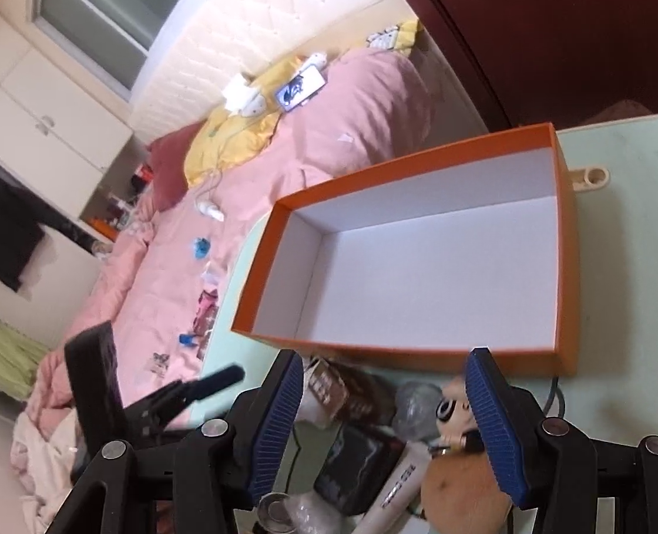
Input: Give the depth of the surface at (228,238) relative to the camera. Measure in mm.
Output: Approximately 797 mm.
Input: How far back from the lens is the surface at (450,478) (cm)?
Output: It's about 15.0 cm away.
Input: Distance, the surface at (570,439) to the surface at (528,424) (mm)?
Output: Close to 11 mm.
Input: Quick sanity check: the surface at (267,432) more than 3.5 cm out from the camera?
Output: Yes.
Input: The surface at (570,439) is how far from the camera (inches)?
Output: Close to 2.3 in.
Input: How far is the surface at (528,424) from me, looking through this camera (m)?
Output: I'd say 0.068 m.
